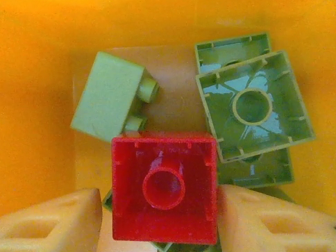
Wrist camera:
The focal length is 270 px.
Grasp planning: width of the red brick at (x=165, y=187)?

3.2 cm

What's the distance from my viewpoint to the orange-yellow bin at (x=3, y=69)?

8.8 cm

